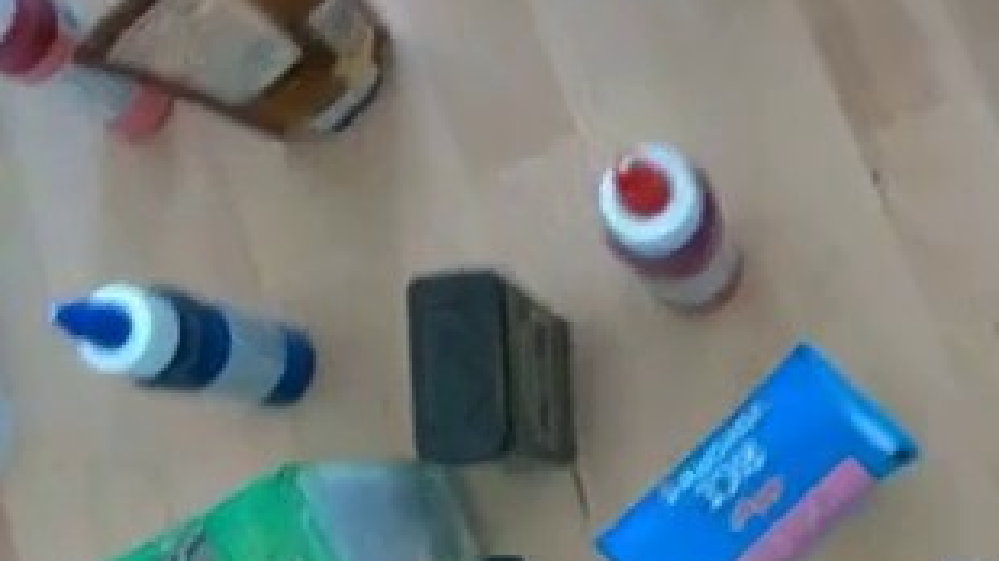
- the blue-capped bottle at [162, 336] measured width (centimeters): 3.1
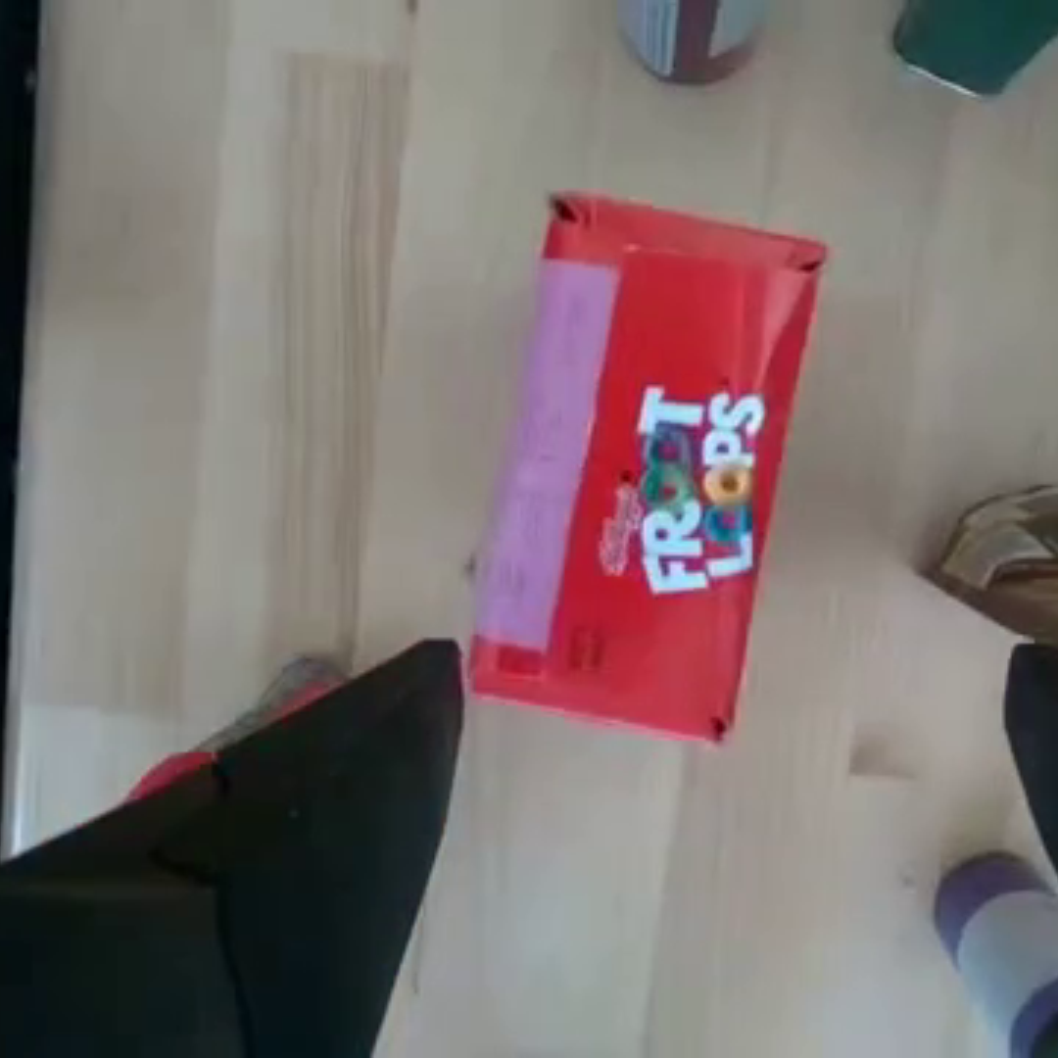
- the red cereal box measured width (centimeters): 3.7
